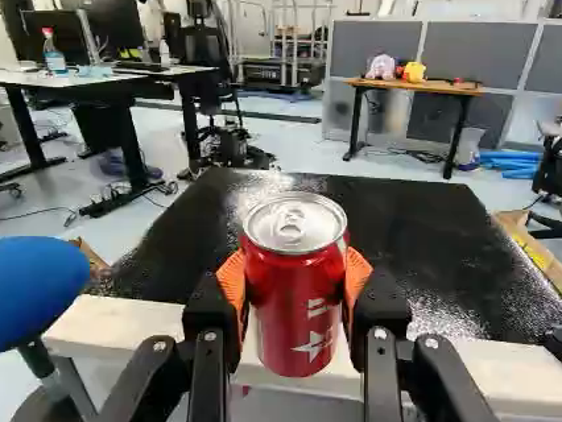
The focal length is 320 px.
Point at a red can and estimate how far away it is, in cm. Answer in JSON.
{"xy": [296, 230], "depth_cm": 17.2}
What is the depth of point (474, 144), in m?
2.650
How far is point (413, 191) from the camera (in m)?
0.518
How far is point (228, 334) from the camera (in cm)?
13.2
